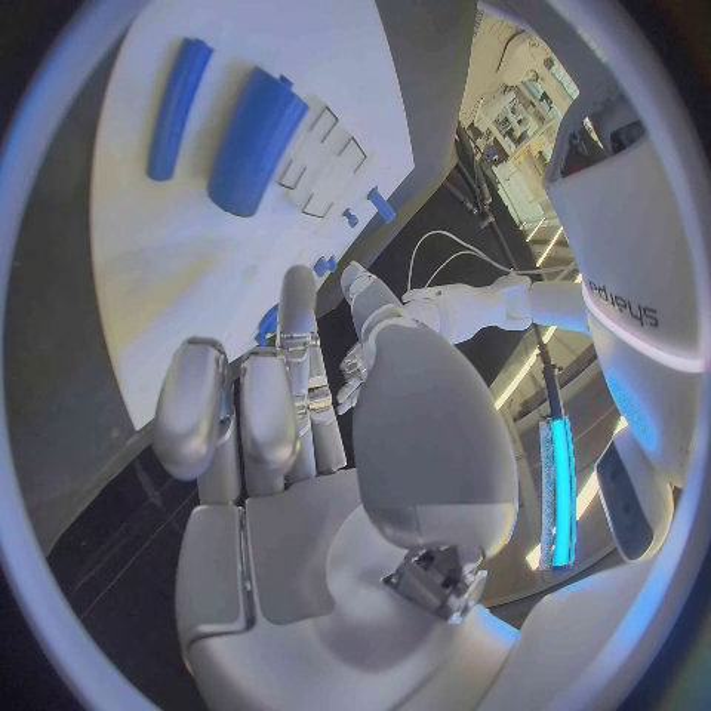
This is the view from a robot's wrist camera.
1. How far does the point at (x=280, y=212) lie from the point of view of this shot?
Looks like 15.9 cm.
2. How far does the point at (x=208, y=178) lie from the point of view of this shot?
Looks like 8.1 cm.
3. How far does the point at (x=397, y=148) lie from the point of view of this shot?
Looks like 20.8 cm.
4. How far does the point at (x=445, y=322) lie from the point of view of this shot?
Looks like 35.9 cm.
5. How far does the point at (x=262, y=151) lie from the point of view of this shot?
Looks like 7.2 cm.
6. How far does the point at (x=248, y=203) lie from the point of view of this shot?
Looks like 9.0 cm.
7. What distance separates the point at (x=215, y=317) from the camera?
Estimated at 19.2 cm.
